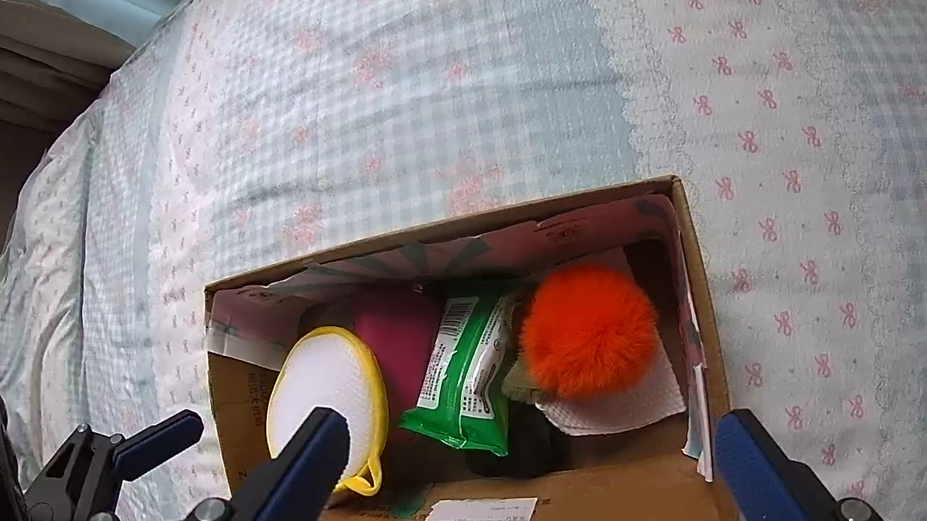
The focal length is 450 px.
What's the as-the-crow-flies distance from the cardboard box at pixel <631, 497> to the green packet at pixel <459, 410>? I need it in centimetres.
Around 10.4 centimetres.
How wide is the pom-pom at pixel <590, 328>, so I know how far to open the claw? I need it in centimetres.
Around 7.0 centimetres.
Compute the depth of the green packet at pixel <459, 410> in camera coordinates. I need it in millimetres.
Around 238 millimetres.
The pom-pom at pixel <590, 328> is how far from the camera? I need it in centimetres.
Around 21.4 centimetres.
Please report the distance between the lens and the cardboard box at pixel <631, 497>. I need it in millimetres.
Around 218 millimetres.
